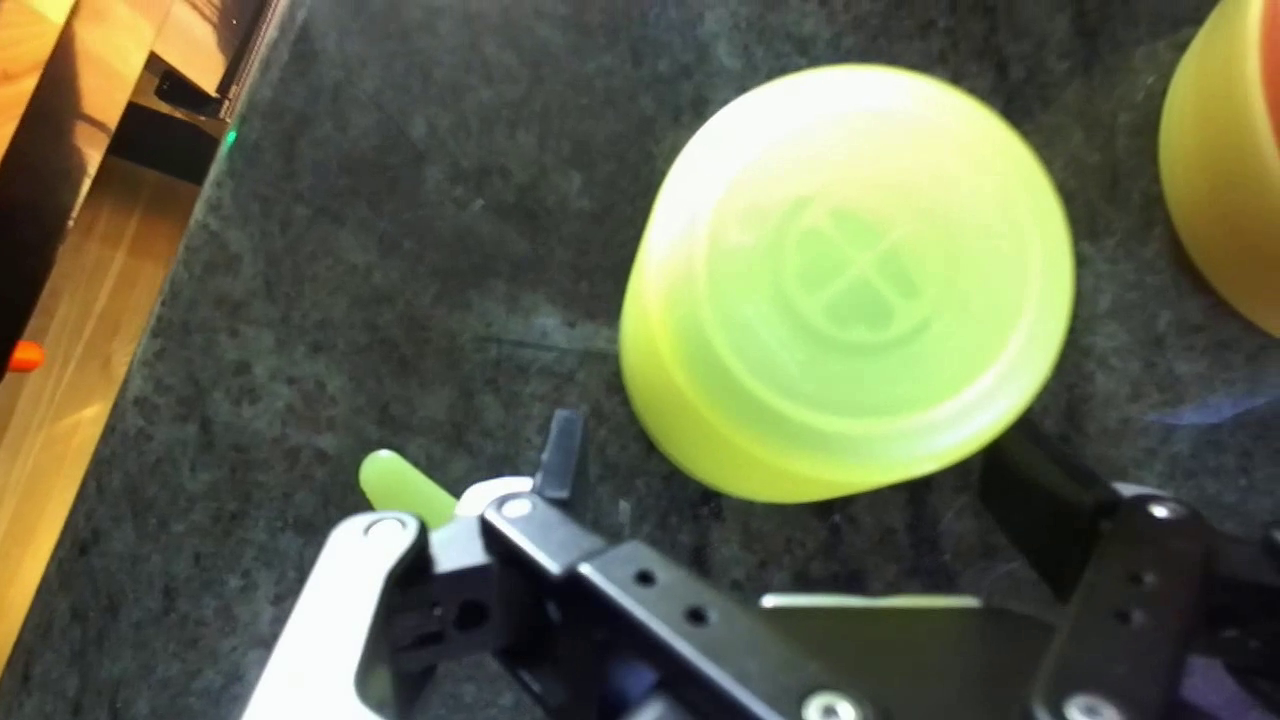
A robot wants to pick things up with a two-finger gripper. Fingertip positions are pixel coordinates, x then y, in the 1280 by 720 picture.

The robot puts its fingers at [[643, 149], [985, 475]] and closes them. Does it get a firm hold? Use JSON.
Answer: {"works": true}

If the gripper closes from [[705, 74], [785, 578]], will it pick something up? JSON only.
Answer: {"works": true}

